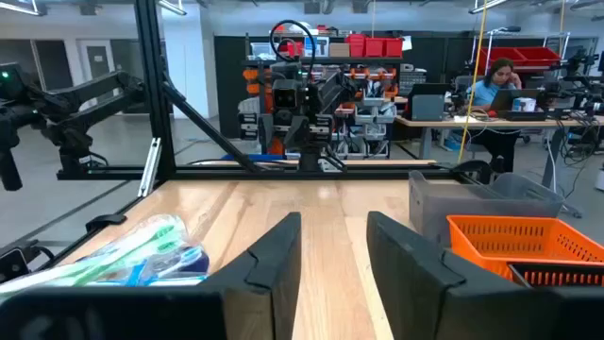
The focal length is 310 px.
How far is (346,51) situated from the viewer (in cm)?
219.1

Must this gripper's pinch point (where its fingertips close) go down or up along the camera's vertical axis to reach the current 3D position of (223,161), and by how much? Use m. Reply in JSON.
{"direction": "up", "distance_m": 0.045}

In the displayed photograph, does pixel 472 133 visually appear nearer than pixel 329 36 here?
No

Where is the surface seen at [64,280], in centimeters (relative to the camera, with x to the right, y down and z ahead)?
(-24.4, 11.1, 30.8)

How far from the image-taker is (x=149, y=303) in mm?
35

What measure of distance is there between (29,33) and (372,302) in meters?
6.129

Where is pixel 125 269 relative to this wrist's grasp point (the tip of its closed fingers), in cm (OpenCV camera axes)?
(-21.6, 9.5, 24.2)

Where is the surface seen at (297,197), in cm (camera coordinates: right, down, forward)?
(-1.2, 5.7, 65.3)

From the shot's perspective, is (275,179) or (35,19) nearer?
(275,179)

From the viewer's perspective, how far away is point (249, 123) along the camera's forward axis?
0.595 m

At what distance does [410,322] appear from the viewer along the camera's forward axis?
7.3cm

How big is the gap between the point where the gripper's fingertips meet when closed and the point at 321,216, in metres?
0.462

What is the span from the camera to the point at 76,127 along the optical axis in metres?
0.745

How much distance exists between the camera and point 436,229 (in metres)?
0.459

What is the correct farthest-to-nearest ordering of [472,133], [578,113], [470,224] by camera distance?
[472,133] > [578,113] > [470,224]

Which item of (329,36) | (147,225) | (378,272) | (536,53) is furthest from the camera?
(536,53)

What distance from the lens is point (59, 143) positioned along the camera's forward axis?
732 mm

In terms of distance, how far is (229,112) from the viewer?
4622mm

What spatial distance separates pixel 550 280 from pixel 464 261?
13.97 inches

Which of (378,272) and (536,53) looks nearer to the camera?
(378,272)

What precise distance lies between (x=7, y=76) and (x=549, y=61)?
4.681 metres

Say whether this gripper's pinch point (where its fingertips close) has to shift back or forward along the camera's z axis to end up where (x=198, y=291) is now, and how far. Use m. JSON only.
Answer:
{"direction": "back", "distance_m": 0.074}

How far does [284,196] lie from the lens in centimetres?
65.9

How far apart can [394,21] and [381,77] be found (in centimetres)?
304.1

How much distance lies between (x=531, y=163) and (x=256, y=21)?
4227 millimetres

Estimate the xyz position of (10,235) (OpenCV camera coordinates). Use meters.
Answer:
(-1.965, 0.431, 2.031)

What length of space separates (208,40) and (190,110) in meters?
4.709
